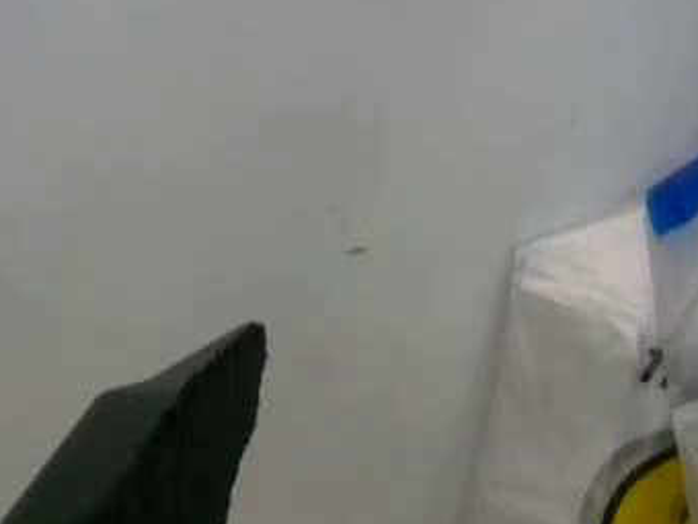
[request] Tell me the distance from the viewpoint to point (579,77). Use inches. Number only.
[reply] 16.1
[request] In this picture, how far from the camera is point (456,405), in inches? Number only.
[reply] 17.2
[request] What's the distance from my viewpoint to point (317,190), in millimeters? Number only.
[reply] 414
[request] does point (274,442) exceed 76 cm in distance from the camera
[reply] no
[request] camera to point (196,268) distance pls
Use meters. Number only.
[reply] 0.418
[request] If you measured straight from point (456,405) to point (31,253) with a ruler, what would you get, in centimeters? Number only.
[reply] 26.4
